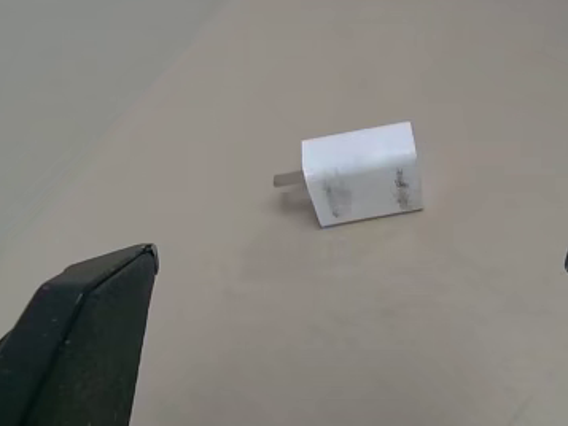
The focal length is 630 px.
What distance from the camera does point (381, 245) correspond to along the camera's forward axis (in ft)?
0.782

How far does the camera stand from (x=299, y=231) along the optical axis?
25.3 centimetres

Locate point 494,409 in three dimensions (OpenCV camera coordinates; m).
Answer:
(0.061, 0.057, 0.181)

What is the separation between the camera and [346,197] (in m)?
0.235

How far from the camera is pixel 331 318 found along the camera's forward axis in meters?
0.224

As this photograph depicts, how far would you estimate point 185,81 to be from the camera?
345mm

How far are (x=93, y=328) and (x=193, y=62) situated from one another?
0.298 meters

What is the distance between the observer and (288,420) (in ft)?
0.649

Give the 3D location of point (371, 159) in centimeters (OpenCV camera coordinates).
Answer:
(3.1, -1.9, 22.3)

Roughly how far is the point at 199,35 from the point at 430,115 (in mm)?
161

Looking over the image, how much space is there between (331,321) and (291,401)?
0.033 metres

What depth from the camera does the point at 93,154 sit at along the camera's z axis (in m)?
0.321

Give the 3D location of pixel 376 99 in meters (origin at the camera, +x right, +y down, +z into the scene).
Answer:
(0.043, -0.053, 0.293)

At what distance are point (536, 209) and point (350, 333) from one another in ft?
0.276

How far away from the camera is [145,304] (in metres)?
0.100

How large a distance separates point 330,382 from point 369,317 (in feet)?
0.093

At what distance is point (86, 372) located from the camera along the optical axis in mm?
72

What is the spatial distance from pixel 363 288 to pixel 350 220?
2.9 centimetres
